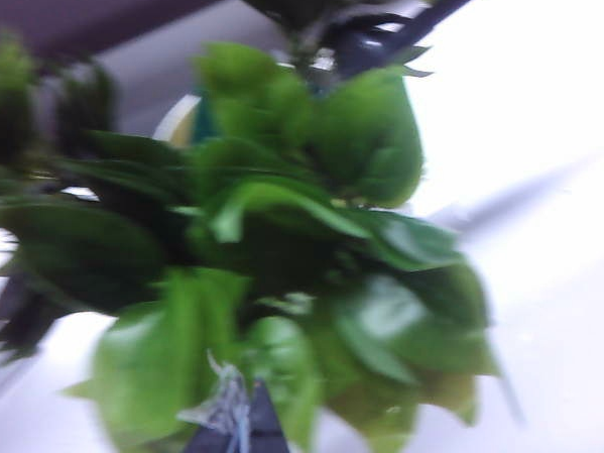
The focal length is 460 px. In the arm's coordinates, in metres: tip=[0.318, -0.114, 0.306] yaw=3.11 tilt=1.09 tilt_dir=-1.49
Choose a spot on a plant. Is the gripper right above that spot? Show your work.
Plant: at (253, 246)
Where the gripper would land: (296, 435)
Offset right in the image ≈ -0.013 m
Offset up in the image ≈ 0.060 m
Image right, in the arm's axes = (cos(yaw), sin(yaw)) = (cos(3.11), sin(3.11)) = (-1.000, 0.032)
Image up, in the arm's axes = (-sin(yaw), cos(yaw)) = (-0.032, -1.000)
Move = offset right × image right + offset up × image up = -0.013 × (-1.000, 0.032) + 0.060 × (-0.032, -1.000) = (0.011, -0.060) m
Goal = tip + move = (0.318, -0.114) + (0.011, -0.060) = (0.329, -0.174) m
Length of the move = √(0.011² + (-0.060)²) = 0.061 m
Lined up (within 0.02 m)? 0.061 ≥ 0.02, so no
